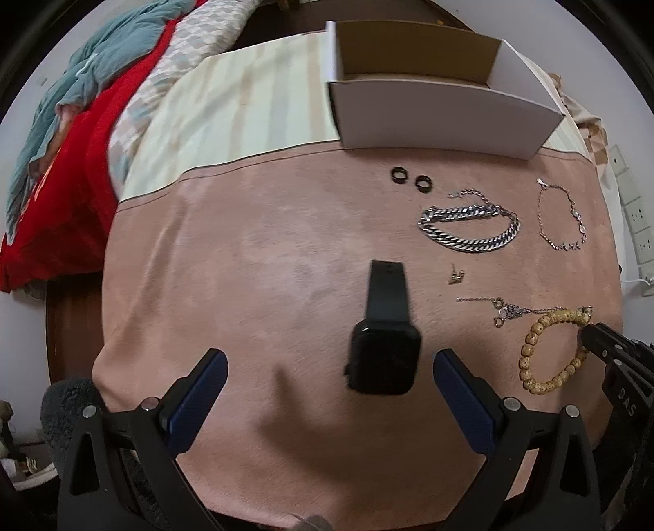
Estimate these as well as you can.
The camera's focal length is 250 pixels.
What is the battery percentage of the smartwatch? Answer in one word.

Unknown

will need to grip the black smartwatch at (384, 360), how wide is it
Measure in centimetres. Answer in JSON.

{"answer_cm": 3.0}

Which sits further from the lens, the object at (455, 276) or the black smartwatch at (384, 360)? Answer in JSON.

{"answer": "object at (455, 276)"}

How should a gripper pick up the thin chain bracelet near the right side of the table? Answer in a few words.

Pinch it gently, without tugging.

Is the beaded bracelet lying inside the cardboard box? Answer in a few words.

No, it's outside the box.

